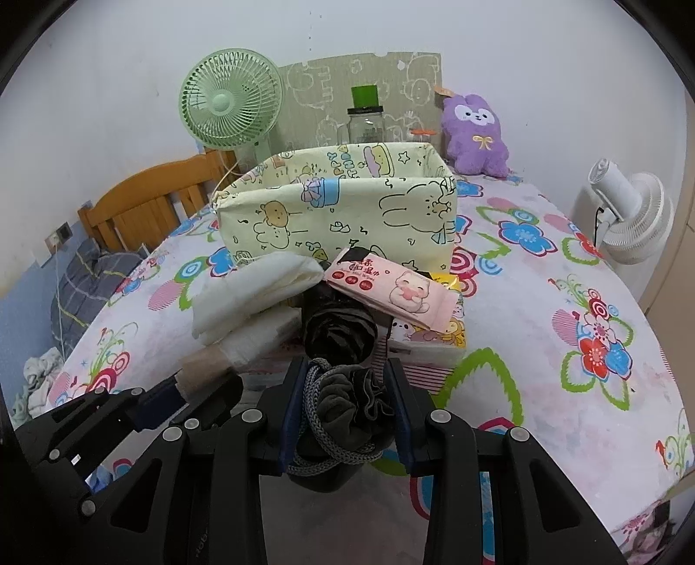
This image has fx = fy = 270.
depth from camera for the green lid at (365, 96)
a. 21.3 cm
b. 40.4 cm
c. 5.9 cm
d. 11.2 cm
b.

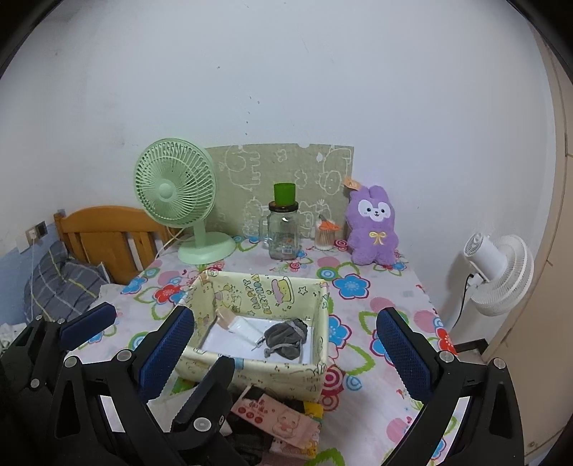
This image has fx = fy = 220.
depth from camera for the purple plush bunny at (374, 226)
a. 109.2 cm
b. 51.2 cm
b.

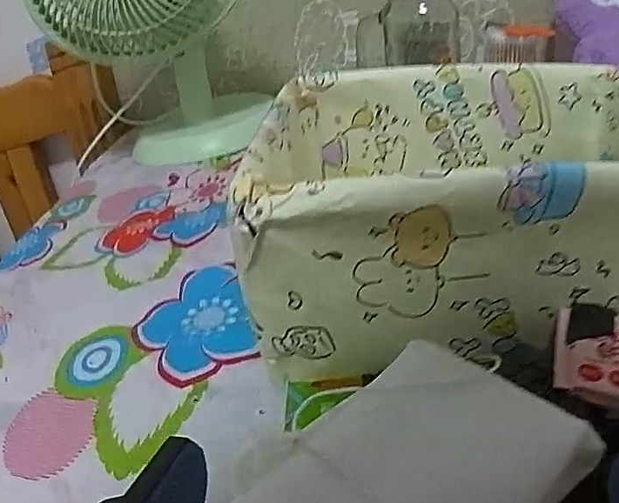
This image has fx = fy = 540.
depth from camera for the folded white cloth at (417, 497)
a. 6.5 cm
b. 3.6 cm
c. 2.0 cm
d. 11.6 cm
d.

